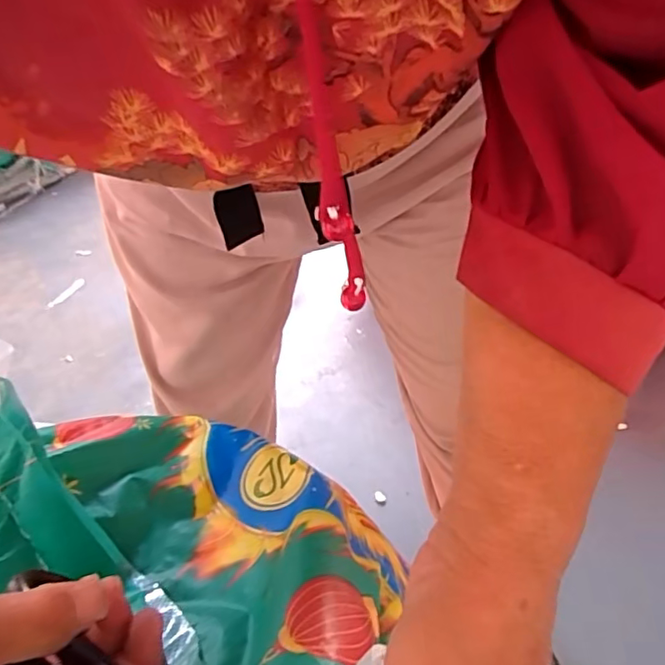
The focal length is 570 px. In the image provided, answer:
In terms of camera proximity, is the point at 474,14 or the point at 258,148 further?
the point at 258,148

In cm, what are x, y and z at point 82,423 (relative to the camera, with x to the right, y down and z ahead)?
(-19.2, 7.3, 43.6)

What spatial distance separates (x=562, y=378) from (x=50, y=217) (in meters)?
2.241

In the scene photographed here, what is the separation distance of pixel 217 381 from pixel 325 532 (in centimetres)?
30.6

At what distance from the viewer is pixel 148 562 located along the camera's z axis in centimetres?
37.5

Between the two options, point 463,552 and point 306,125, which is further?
point 306,125

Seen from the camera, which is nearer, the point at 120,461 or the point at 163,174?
the point at 163,174

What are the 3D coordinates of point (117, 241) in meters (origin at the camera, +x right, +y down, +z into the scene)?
(-0.195, -0.078, 0.536)

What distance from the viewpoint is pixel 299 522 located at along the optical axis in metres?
0.347

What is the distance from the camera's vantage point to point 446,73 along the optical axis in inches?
8.32

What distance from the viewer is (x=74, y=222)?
80.39 inches

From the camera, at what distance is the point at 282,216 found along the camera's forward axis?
45.1 cm

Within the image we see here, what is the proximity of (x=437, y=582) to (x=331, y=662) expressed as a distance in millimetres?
113

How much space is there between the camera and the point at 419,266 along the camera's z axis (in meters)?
0.504

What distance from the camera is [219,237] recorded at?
480mm

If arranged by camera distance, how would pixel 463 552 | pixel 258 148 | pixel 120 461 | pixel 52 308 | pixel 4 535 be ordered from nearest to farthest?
1. pixel 463 552
2. pixel 258 148
3. pixel 4 535
4. pixel 120 461
5. pixel 52 308

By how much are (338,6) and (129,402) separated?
115.1 centimetres

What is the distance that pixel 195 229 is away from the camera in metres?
0.489

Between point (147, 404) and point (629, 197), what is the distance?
3.886 ft

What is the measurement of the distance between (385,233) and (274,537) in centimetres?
25.8

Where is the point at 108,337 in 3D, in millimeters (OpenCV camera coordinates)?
(-566, 23, 1463)

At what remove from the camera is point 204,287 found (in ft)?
1.758

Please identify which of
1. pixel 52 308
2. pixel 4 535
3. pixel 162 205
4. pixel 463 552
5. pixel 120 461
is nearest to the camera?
pixel 463 552
